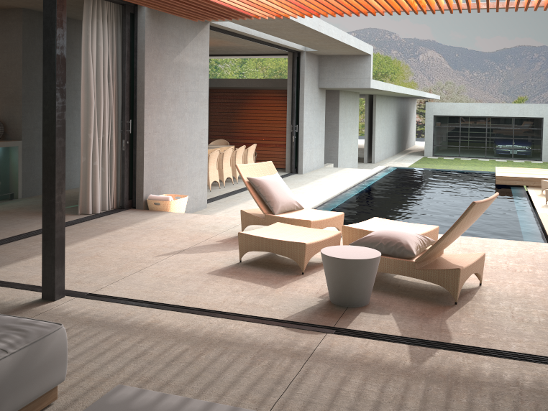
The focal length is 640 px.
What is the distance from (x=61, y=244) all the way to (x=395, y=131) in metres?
29.4

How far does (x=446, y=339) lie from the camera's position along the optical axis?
441cm

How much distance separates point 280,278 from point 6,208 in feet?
16.3

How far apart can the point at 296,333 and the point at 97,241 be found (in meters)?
3.46

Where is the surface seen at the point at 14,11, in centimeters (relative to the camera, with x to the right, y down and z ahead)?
(-402, -299, 946)

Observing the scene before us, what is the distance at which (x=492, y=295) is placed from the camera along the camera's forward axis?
5.43 meters

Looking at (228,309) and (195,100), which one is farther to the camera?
(195,100)

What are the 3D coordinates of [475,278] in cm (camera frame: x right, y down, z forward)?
(183, 65, 594)

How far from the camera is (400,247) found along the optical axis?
5427 mm

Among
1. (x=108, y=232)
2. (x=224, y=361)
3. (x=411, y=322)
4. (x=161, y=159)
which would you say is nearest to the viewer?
(x=224, y=361)

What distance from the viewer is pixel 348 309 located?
196 inches

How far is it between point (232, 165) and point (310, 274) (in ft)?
28.9

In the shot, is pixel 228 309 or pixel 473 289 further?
pixel 473 289

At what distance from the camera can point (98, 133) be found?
340 inches

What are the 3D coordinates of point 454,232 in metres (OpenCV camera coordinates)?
(1.44, 0.21, 5.17)

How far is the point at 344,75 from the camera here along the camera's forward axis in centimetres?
1762

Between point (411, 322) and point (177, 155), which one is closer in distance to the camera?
point (411, 322)

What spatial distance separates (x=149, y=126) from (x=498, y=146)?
26.0 meters

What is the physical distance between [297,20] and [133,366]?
8.03m

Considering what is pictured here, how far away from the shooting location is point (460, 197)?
13318 millimetres

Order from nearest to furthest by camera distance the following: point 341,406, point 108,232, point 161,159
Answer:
point 341,406, point 108,232, point 161,159

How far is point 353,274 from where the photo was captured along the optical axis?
16.2 feet

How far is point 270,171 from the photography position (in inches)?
314
